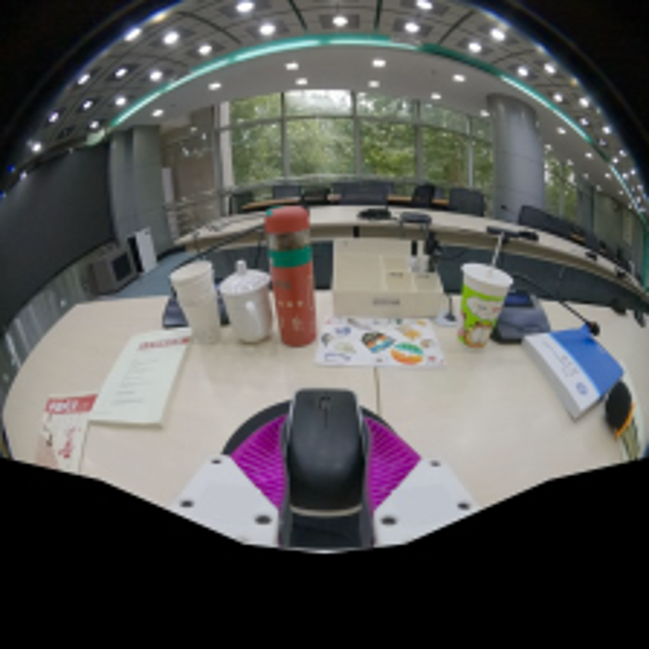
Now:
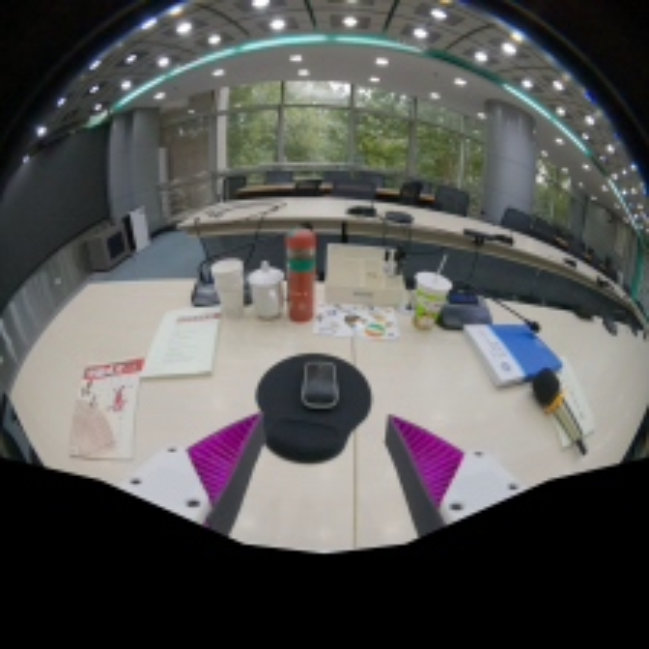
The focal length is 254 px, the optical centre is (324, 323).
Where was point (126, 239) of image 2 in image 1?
[132, 260]
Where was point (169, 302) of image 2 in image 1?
[143, 324]
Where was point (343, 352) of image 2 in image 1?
[361, 390]
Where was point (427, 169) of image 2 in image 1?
[436, 177]
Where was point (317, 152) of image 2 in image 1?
[325, 168]
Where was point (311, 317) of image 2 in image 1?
[313, 338]
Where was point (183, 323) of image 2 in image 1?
[146, 349]
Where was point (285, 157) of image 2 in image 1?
[292, 173]
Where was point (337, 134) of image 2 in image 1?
[343, 148]
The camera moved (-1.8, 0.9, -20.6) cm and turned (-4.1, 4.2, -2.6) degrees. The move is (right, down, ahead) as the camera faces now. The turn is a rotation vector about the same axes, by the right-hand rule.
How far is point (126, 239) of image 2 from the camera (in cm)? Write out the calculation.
In image 1: (132, 260)
Lens distortion: too large to triangulate
Depth ≈ 307.8 cm
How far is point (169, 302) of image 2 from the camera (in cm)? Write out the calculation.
In image 1: (143, 324)
Lens distortion: too large to triangulate
Depth ≈ 69.6 cm
